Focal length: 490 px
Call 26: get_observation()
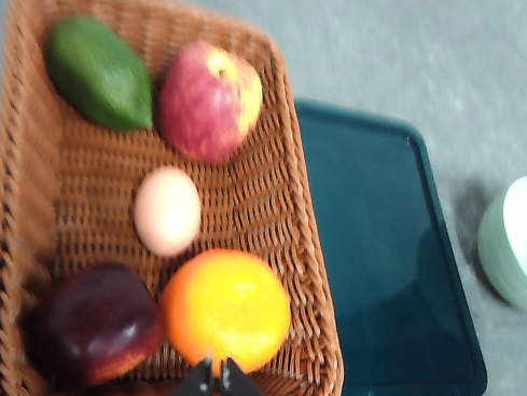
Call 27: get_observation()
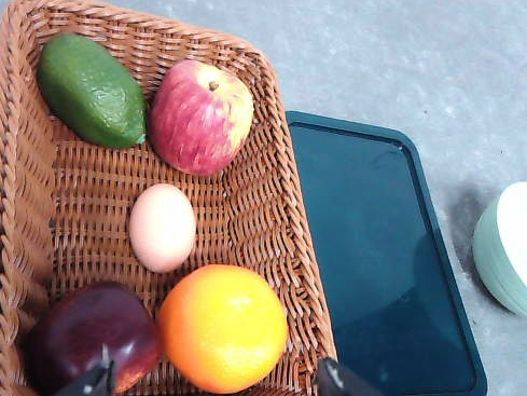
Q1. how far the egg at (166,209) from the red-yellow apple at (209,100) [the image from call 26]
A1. I get 3.0 in.

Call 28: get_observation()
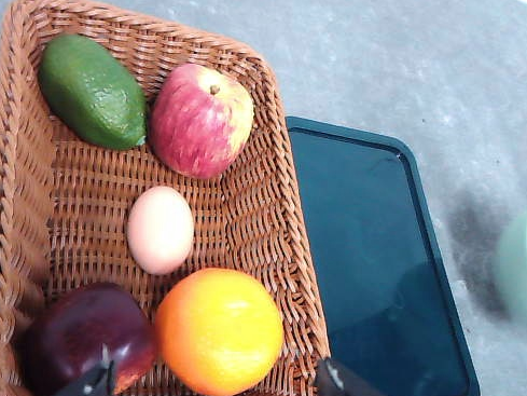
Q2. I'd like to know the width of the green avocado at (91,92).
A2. Maybe 2.1 in.

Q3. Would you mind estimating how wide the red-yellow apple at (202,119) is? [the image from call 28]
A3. It measures about 2.7 in.

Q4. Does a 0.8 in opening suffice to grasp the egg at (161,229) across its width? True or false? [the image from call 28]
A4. False.

